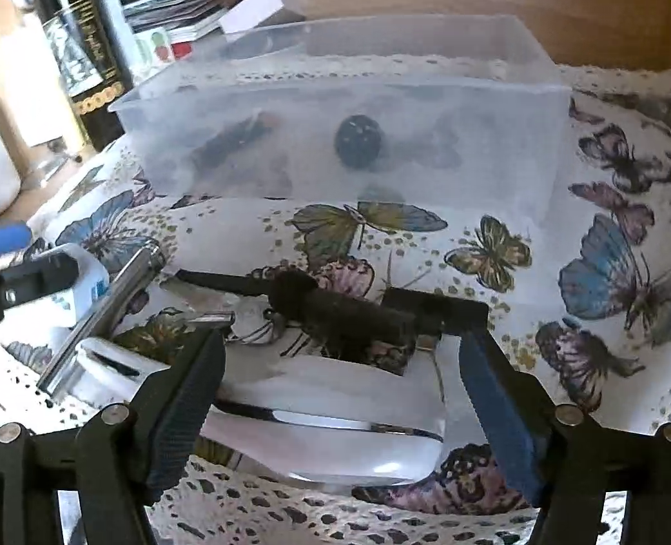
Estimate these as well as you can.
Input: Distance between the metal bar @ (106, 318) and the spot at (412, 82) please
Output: 182 mm
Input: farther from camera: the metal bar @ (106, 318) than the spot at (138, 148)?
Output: no
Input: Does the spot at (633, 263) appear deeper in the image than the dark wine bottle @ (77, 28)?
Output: no
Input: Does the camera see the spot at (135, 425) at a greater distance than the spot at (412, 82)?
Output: no
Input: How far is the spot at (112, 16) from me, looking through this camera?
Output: 292 mm
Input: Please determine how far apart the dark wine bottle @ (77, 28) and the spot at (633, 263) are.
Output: 458 mm
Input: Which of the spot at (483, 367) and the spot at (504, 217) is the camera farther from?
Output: the spot at (504, 217)
